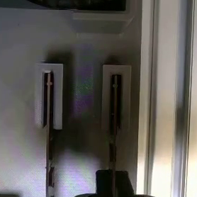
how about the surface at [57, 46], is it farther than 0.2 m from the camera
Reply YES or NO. NO
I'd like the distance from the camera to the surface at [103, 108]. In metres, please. 0.169
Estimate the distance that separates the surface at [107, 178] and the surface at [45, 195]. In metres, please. 0.049
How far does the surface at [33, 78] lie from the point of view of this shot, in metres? 0.167
